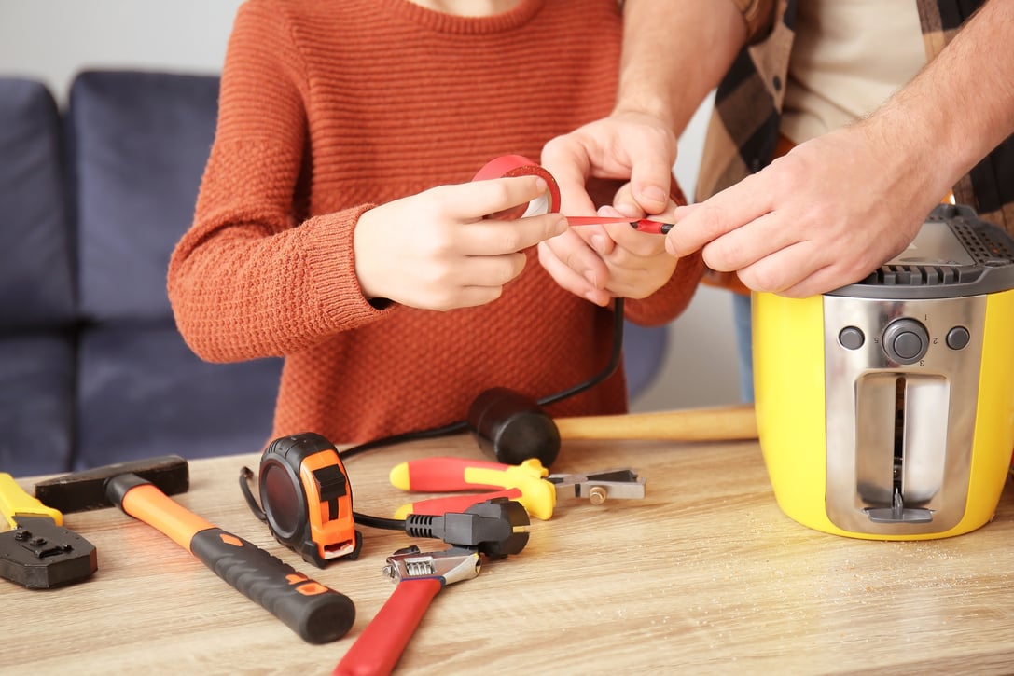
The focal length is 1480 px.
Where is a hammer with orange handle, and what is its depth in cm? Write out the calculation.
Location: (209, 544)
Edge pixels: (69, 475), (349, 627)
Apparent span = √((349 − 69)² + (627 − 475)²) = 319 px
Real span ≈ 22.6 cm
Distance from the camera = focal length × real span ÷ apparent span = 1480 × 22.6 ÷ 319 = 104.9 cm
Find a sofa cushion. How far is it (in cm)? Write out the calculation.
Location: (135, 183)
Edge pixels: (117, 318), (151, 73)
Apparent span = √((151 − 117)² + (318 − 73)²) = 247 px
Real span ≈ 43.9 cm
Distance from the camera = focal length × real span ÷ apparent span = 1480 × 43.9 ÷ 247 = 263.0 cm
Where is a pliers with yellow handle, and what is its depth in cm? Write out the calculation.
Location: (506, 485)
Edge pixels: (391, 480), (644, 487)
Apparent span = √((644 − 391)² + (487 − 480)²) = 253 px
Real span ≈ 20.0 cm
Distance from the camera = focal length × real span ÷ apparent span = 1480 × 20.0 ÷ 253 = 117.0 cm
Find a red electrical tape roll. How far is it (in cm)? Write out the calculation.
Location: (522, 171)
Edge pixels: (487, 162), (559, 210)
Apparent span = √((559 − 487)² + (210 − 162)²) = 87 px
Real span ≈ 6.5 cm
Distance from the camera = focal length × real span ÷ apparent span = 1480 × 6.5 ÷ 87 = 110.6 cm
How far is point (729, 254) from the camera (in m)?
1.093
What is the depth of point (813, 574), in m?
1.054
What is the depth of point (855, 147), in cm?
108.6
